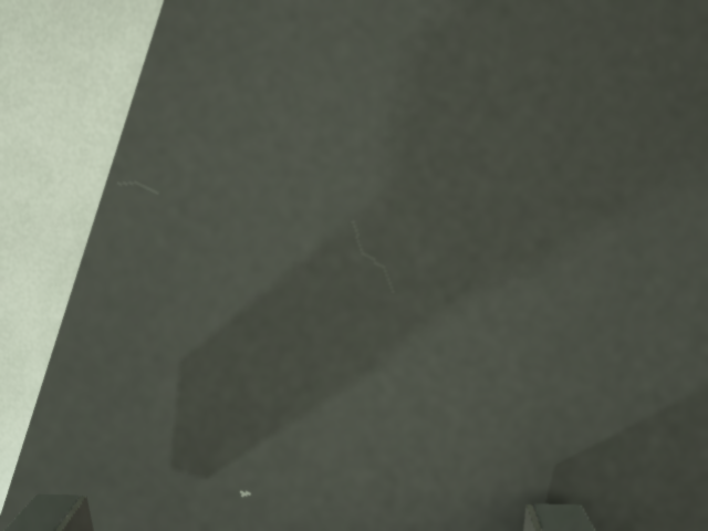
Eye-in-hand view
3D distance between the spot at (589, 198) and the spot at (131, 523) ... 3.3 inches
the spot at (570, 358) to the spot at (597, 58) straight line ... 1.4 inches
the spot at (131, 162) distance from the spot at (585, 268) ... 2.5 inches
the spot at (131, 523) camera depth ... 3.5 inches
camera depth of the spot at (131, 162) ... 3.1 inches
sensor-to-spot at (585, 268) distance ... 2.7 inches
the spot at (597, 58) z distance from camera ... 2.5 inches
